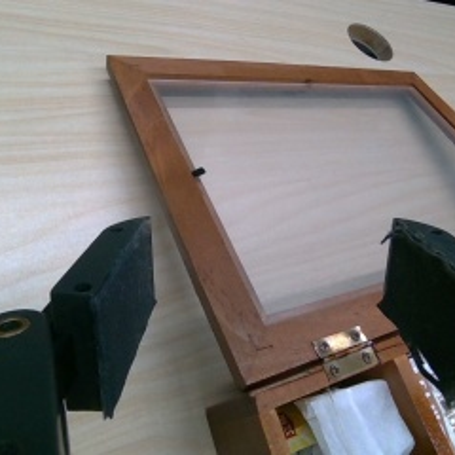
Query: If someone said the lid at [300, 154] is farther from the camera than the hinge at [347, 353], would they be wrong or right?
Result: right
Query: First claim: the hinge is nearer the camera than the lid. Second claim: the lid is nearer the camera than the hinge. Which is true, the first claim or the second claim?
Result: the first claim
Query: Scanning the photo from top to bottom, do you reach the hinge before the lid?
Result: no
